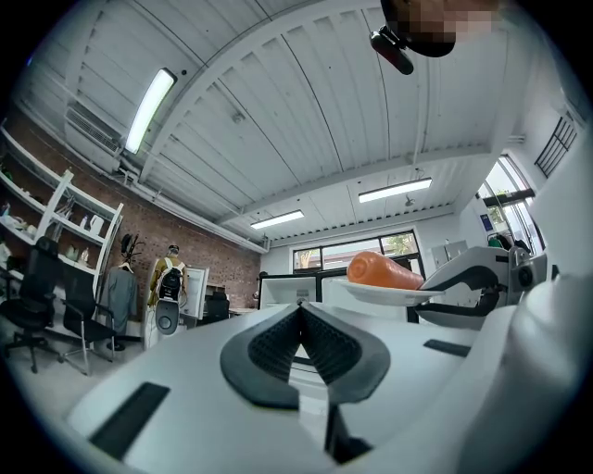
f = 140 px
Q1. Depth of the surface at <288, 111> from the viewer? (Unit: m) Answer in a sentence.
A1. Relative to the camera, the surface at <288, 111> sits at a depth of 1.204 m.

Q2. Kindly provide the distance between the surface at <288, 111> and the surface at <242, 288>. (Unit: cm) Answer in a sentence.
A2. A string stretched from the surface at <288, 111> to the surface at <242, 288> would measure 387.9 cm.

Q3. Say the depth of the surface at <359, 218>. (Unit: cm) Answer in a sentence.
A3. The range from the camera to the surface at <359, 218> is 317.3 cm.

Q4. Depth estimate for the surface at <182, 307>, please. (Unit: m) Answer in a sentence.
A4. The range from the camera to the surface at <182, 307> is 1.591 m.

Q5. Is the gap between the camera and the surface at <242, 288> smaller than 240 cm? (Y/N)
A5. N.

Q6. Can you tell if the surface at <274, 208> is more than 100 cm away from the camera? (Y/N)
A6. Y.

